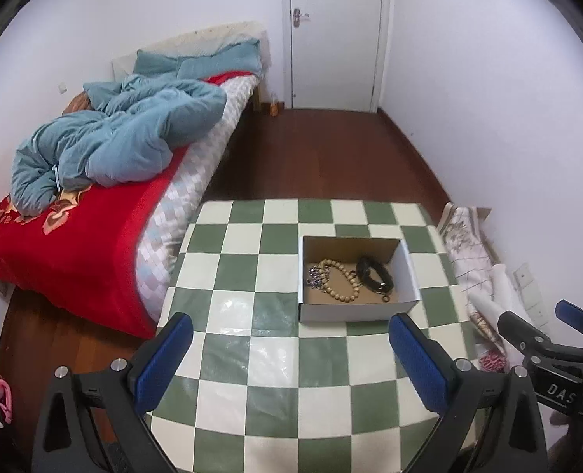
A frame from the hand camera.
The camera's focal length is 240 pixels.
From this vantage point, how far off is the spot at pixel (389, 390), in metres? 0.282 metres
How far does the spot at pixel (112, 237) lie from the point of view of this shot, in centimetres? 40.8 centimetres
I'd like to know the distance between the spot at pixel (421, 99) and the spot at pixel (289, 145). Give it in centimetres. 102.7 centimetres
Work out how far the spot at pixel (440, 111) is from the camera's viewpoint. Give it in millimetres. 1097 millimetres
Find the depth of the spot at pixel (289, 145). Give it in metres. 1.602 metres
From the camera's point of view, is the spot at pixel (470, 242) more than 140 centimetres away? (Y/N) N
